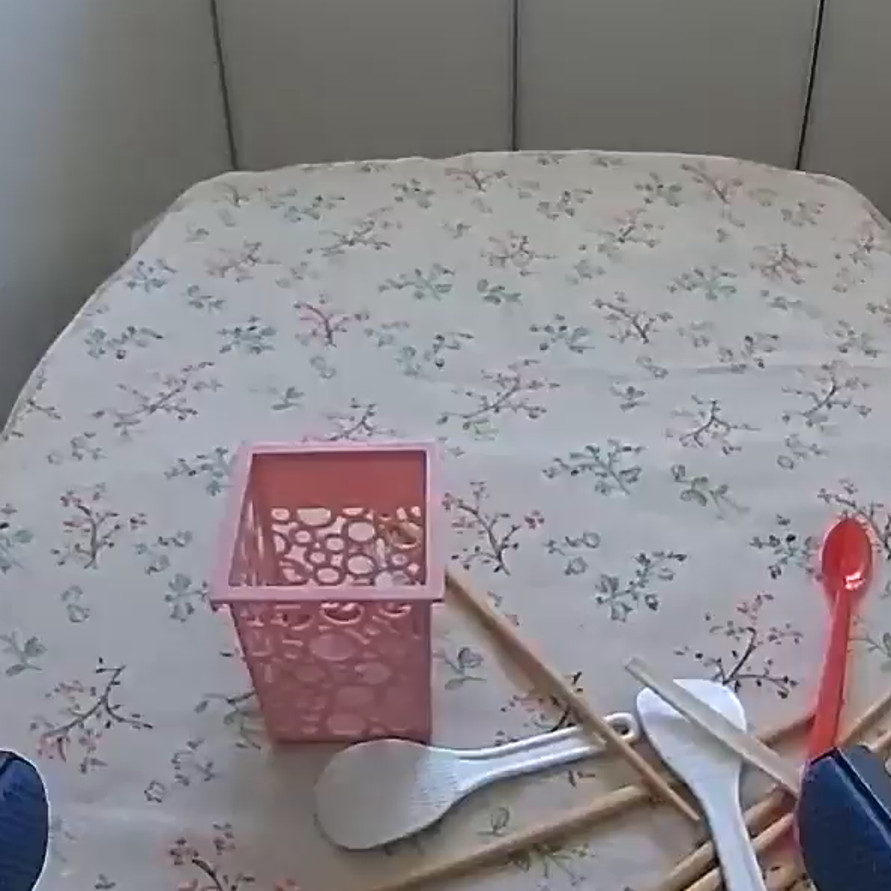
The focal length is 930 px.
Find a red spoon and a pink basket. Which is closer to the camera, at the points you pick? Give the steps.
Red spoon: pixel (851, 546), depth ~ 43.4 cm
Pink basket: pixel (358, 640), depth ~ 32.7 cm
Compare the depths: 32.7 < 43.4
Answer: pink basket
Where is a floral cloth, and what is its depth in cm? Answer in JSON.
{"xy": [658, 368], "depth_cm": 56.2}
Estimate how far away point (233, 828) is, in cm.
34.6
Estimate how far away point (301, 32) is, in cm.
113.0
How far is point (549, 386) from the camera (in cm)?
54.8
